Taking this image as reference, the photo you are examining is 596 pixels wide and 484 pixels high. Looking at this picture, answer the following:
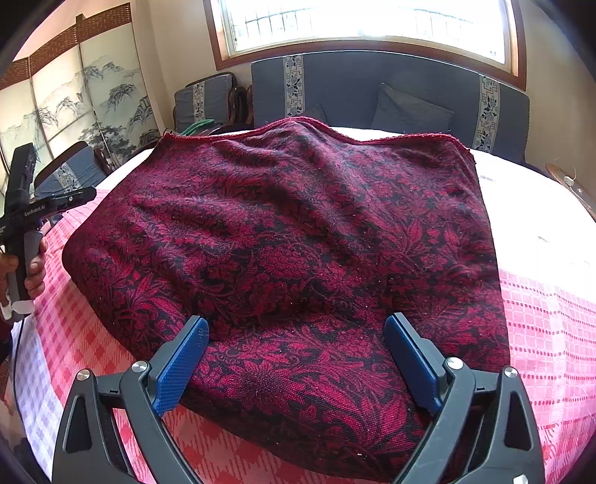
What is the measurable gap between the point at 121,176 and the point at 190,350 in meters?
0.631

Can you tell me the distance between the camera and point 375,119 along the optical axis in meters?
0.911

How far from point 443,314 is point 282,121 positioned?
0.217 metres

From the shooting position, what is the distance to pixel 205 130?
1.049 metres

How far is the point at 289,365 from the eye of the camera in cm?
9.4

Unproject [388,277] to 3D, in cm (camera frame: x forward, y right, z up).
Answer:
(12.7, 5.4, -1.3)

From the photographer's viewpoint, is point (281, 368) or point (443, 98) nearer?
point (281, 368)

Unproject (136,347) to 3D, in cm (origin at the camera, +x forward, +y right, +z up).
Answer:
(10.2, -9.3, -5.4)

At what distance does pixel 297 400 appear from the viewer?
79 millimetres

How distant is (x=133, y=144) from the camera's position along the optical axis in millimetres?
1447

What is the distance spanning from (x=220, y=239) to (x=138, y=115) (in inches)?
84.07

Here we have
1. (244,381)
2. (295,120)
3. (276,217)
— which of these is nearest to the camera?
(244,381)

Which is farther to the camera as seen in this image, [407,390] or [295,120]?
[295,120]

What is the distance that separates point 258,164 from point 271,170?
0.94 inches

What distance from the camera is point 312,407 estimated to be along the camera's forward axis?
0.077 meters

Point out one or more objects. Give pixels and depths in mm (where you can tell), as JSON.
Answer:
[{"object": "painted folding screen", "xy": [75, 104]}, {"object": "garment", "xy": [282, 223], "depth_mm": 149}]

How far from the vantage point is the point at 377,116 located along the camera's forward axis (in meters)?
0.899

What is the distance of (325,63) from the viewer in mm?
873
